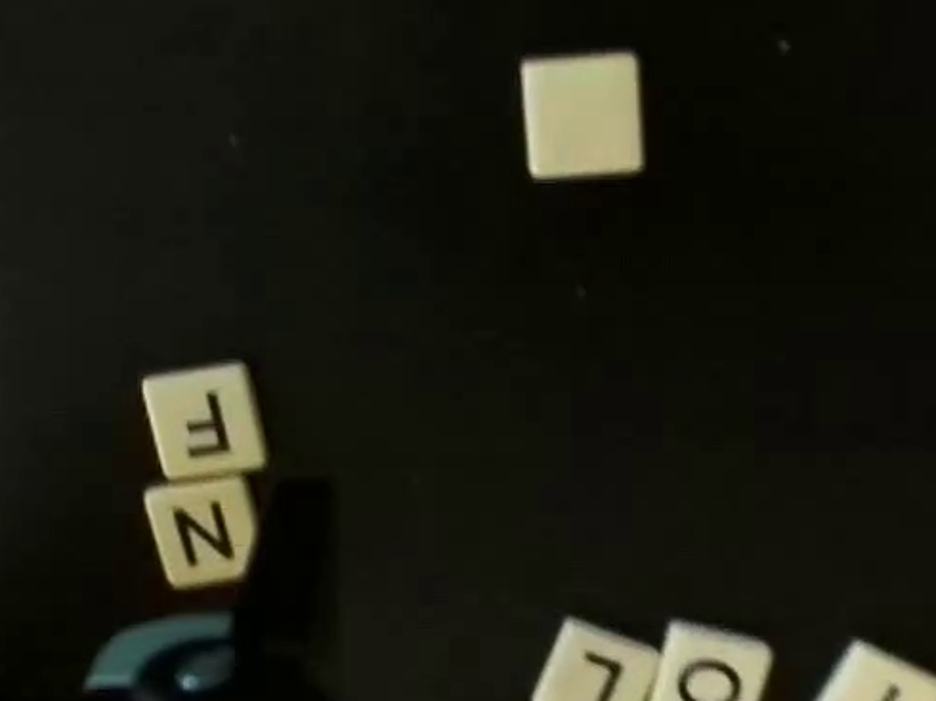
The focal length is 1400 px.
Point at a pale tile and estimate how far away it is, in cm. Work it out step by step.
Location: (197, 400)
Edge pixels: (193, 369), (214, 474)
Apparent span = √((214 - 193)² + (474 - 369)²) = 107 px
True span ≈ 2.0 cm
Distance = focal length × true span / apparent span = 1400 × 2.0 / 107 = 26.2 cm
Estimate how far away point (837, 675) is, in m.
0.260
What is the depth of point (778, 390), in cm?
24.6
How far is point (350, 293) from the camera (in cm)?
24.7
